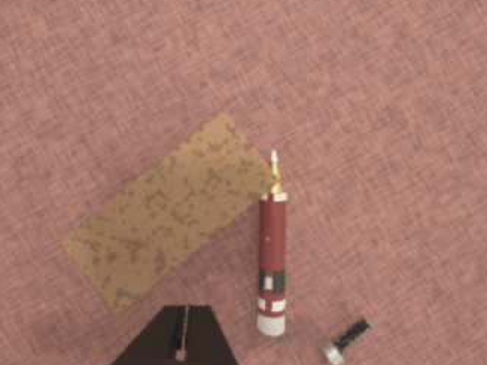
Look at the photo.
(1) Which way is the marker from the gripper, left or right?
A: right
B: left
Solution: A
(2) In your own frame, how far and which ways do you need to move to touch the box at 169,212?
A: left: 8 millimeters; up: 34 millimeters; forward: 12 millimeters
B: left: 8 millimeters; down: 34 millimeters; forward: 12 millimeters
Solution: A
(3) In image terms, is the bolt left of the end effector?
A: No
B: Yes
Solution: A
